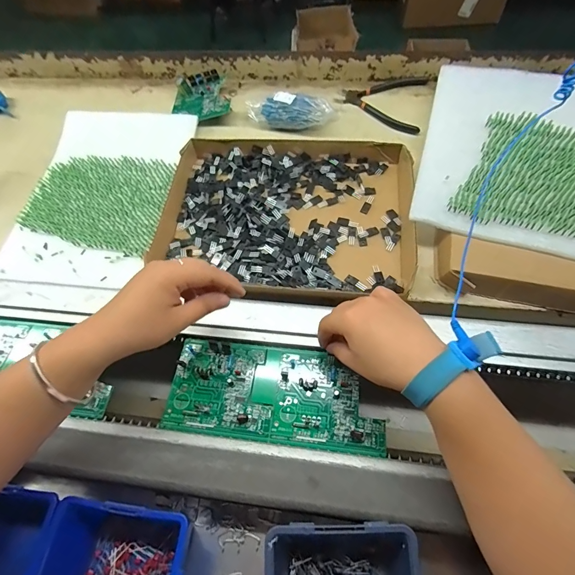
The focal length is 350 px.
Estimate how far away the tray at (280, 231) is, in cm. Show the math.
Edges: (146, 252), (417, 259)
Physical size across the view ≈ 34.6 cm
Size in the image = √((417 - 146)² + (259 - 252)²) = 271 px
Depth = focal length × physical size / size in the image = 350 × 34.6 / 271 = 44.7 cm
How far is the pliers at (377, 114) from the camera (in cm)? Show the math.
Edges: (342, 101), (429, 78)
Physical size across the view ≈ 14.3 cm
Size in the image = √((429 - 342)² + (101 - 78)²) = 90 px
Depth = focal length × physical size / size in the image = 350 × 14.3 / 90 = 55.6 cm
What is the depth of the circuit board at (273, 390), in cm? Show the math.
Edges: (169, 394), (386, 424)
Physical size across the view ≈ 22.2 cm
Size in the image = √((386 - 169)² + (424 - 394)²) = 219 px
Depth = focal length × physical size / size in the image = 350 × 22.2 / 219 = 35.5 cm
